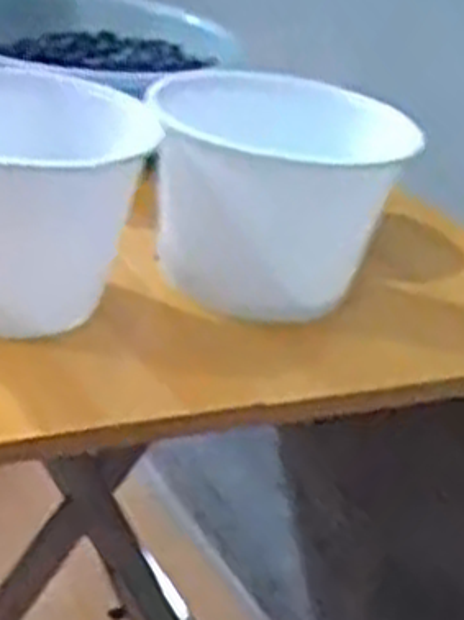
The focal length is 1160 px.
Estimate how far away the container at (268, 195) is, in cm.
75.6
